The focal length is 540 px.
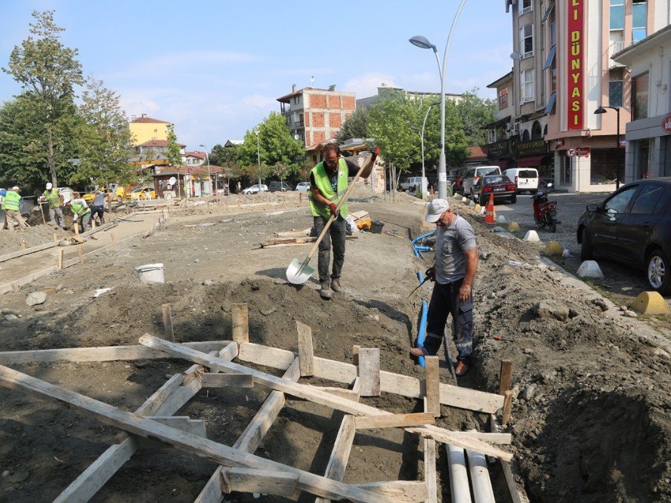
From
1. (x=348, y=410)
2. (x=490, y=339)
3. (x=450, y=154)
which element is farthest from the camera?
(x=450, y=154)

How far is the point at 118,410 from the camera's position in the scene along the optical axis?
3307 millimetres

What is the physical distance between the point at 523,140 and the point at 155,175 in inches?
1665

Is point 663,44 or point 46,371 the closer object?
point 46,371

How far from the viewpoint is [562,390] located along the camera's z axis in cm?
421

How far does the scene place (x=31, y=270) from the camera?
12.2m

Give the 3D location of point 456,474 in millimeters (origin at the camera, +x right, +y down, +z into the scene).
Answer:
(812, 1504, 3659)

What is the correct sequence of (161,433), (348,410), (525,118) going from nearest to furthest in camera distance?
(161,433)
(348,410)
(525,118)

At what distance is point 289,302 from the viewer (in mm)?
6285

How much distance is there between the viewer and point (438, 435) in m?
3.61

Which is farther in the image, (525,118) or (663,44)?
(525,118)

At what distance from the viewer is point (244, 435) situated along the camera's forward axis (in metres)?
3.35

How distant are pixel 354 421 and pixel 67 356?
272 cm

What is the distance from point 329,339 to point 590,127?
33170 mm

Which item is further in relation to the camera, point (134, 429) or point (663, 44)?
point (663, 44)

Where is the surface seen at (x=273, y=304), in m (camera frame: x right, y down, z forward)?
(-0.71, 0.61, 6.21)

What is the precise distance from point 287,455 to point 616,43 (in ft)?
120

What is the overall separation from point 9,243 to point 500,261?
1371cm

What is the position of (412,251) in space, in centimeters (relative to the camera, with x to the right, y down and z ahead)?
(178, 1, 1249)

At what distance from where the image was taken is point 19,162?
4553 cm

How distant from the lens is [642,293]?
676cm

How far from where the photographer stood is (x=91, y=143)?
79.9ft

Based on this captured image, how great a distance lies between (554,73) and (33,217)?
33477 millimetres
